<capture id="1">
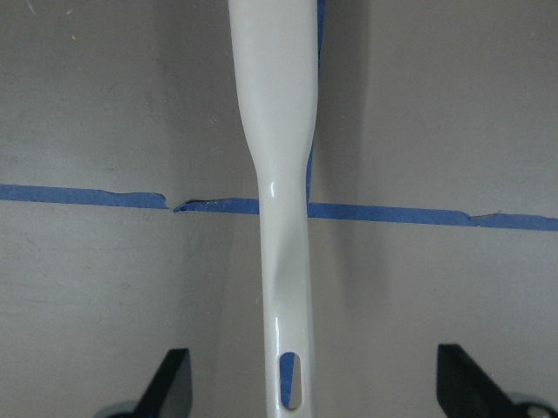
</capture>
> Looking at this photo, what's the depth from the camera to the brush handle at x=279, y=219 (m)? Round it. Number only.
0.19
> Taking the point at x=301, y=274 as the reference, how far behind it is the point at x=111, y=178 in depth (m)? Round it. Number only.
0.06
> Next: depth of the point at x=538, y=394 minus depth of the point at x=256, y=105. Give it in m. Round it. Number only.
0.12
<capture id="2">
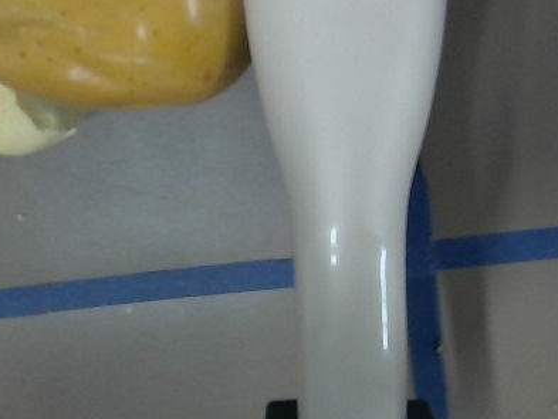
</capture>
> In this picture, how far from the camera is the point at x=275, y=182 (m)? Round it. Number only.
0.18
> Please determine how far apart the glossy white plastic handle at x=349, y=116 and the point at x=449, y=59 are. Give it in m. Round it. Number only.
0.06
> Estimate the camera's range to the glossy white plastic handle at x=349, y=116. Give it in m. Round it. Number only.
0.12
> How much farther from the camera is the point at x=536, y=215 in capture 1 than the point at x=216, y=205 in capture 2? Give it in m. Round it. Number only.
0.07
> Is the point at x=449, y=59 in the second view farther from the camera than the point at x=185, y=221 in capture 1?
no
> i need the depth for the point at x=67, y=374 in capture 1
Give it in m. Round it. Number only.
0.28
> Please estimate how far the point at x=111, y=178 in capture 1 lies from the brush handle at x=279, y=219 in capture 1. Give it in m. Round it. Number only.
0.12
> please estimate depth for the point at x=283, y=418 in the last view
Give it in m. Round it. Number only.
0.15
